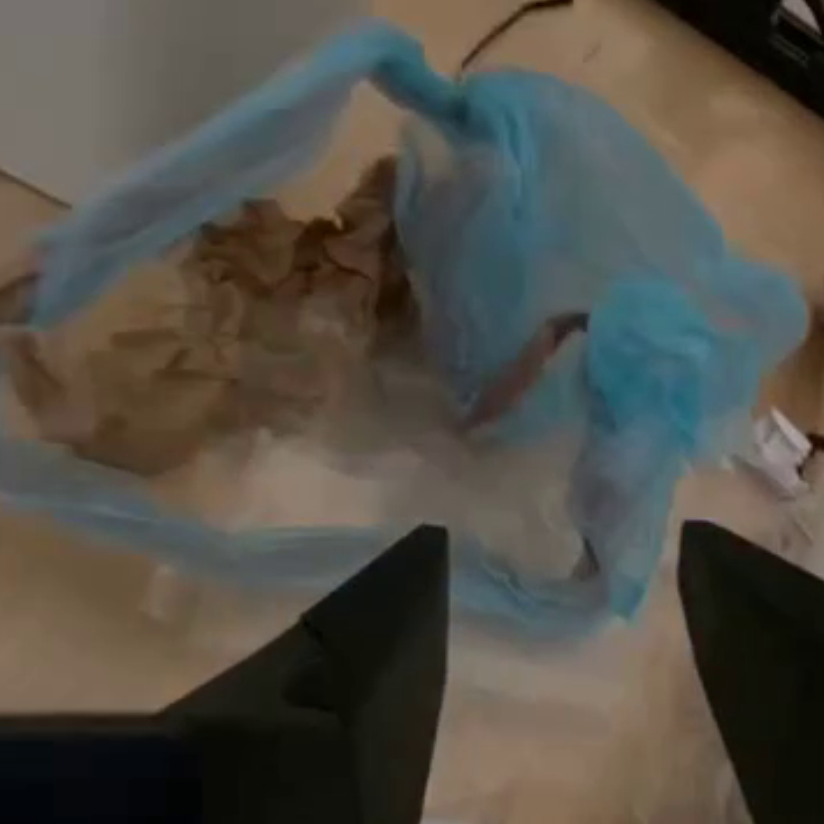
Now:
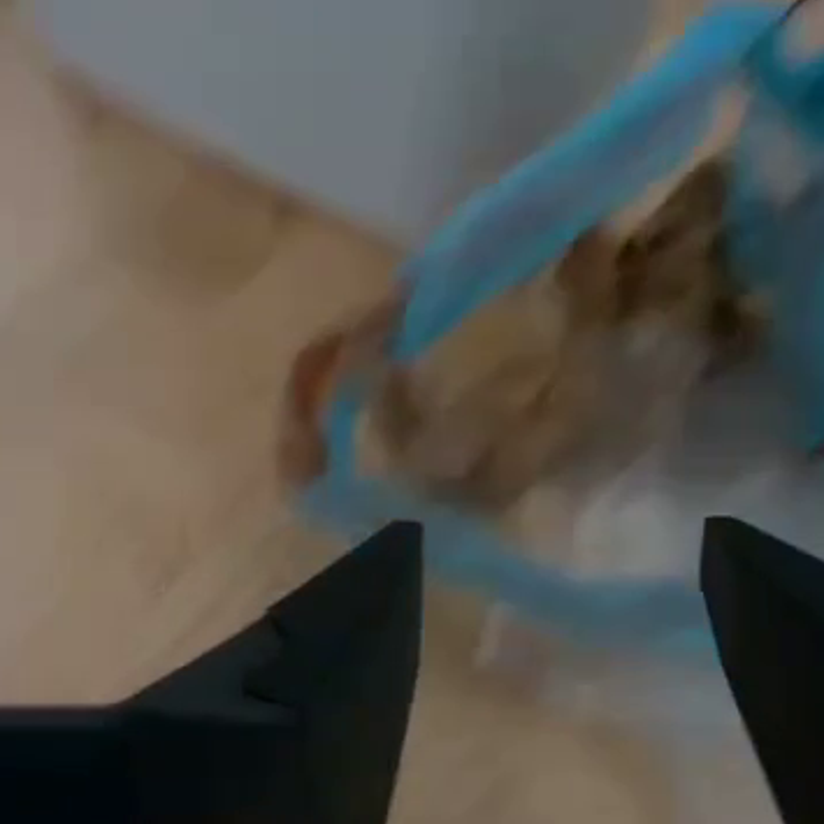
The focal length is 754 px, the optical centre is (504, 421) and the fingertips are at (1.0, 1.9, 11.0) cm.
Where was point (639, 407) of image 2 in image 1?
[312, 378]
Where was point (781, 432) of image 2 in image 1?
[437, 403]
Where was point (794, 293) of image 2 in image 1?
[436, 285]
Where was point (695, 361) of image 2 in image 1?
[362, 339]
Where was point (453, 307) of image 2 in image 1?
[83, 282]
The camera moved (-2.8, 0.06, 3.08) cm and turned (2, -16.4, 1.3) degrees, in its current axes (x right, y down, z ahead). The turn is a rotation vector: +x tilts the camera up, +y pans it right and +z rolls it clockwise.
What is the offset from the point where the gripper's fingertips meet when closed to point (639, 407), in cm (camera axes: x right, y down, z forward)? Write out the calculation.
In image 1: (312, 378)
Lens distortion: small
Without the rotation = (312, 378) rotated by (-2, 16.4, -1.3) degrees = (531, 407)
Shift in x = 531 - 639 = -108 px
Pixels from centre = 531 - 504 = 27 px
Depth = (focal length * move right - pixels from centre * move ahead) / shift = (754 * (-2.8) - 27 * 3.08) / (-108) = (-2111.2 - 83.16) / (-108) = -2194.36 / (-108) = 20.3 cm
Right of the camera = (x - centre x) * depth / focal length = (639 - 504) * 20.3 / 754 = 3.6 cm
Down from the camera = (y - centre y) * depth / focal length = (407 - 421) * 20.3 / 754 = -0.4 cm
From the fingertips = (right, down, depth) - fingertips = (3.6, -0.4, 20.3) - (1.0, 1.9, 11.0) = (2.6, -2.3, 9.3) cm
Would the fingertips close on that exact spot? no
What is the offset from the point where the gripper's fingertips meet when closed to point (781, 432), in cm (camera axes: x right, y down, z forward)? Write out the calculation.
In image 1: (437, 403)
Lens distortion: small
Without the rotation = (437, 403) rotated by (-2, 16.4, -1.3) degrees = (655, 428)
Shift in x = 655 - 781 = -126 px
Pixels from centre = 655 - 504 = 151 px
Depth = (focal length * move right - pixels from centre * move ahead) / shift = (754 * (-2.8) - 151 * 3.08) / (-126) = (-2111.2 - 465.08) / (-126) = -2576.28 / (-126) = 20.4 cm
Right of the camera = (x - centre x) * depth / focal length = (781 - 504) * 20.4 / 754 = 7.5 cm
Down from the camera = (y - centre y) * depth / focal length = (432 - 421) * 20.4 / 754 = 0.3 cm
From the fingertips = (right, down, depth) - fingertips = (7.5, 0.3, 20.4) - (1.0, 1.9, 11.0) = (6.5, -1.6, 9.4) cm
Would the fingertips close on that exact spot? no
